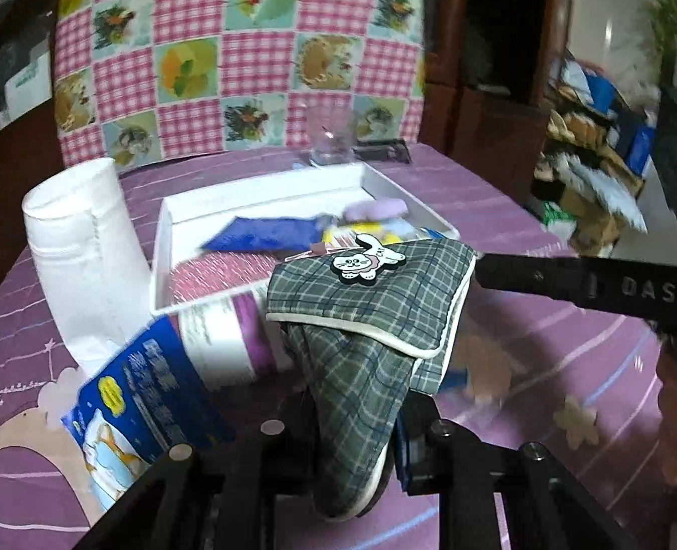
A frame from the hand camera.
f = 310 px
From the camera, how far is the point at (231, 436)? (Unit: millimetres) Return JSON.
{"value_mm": 133}
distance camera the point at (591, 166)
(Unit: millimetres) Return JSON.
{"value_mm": 1043}
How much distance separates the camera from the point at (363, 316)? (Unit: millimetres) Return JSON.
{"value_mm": 99}
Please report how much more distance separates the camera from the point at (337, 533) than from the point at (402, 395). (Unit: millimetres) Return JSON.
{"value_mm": 35}
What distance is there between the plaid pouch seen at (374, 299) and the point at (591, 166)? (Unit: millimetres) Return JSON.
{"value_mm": 1621}
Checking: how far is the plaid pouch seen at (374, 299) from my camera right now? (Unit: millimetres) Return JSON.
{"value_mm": 106}
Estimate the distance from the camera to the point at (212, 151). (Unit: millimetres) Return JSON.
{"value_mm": 538}
